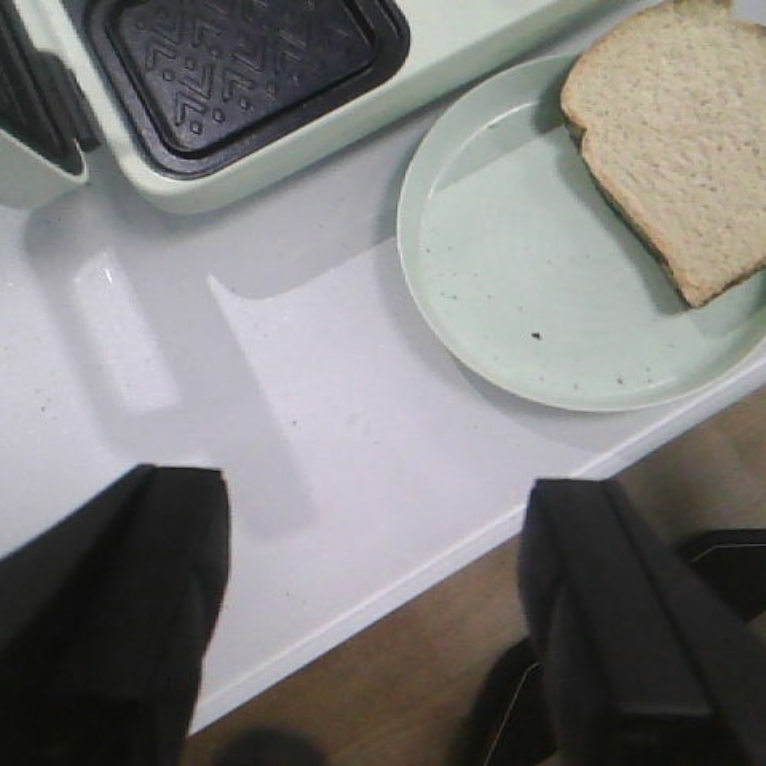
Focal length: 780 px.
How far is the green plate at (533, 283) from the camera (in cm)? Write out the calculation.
True size: about 17.7 cm
Opposite edges: (431, 132), (710, 381)
Size in pixels = sqrt((710 - 431)^2 + (381 - 132)^2) = 374 px
Depth = focal length * true size / size in pixels = 780 * 17.7 / 374 = 36.9 cm
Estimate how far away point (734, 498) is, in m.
1.06
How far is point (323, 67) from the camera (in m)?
0.36
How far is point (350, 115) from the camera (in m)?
0.36
